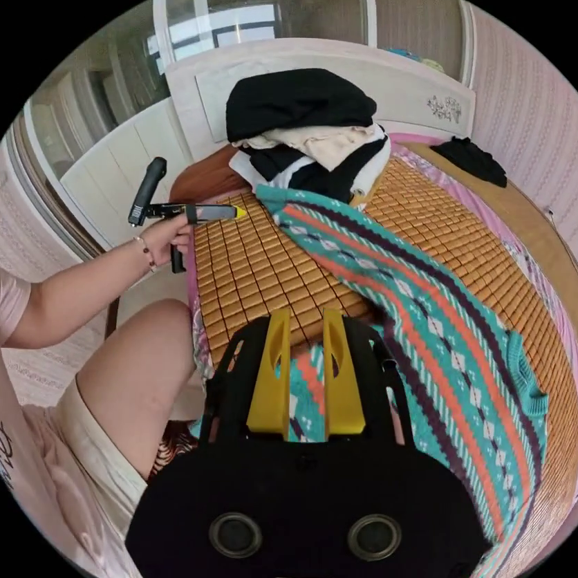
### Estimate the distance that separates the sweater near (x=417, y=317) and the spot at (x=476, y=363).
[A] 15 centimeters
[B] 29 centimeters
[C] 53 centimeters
[A]

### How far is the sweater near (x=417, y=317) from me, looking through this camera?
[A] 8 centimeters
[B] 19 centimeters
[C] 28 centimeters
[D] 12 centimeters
[C]

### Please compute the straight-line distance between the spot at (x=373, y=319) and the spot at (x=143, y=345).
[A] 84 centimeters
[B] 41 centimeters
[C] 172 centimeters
[B]

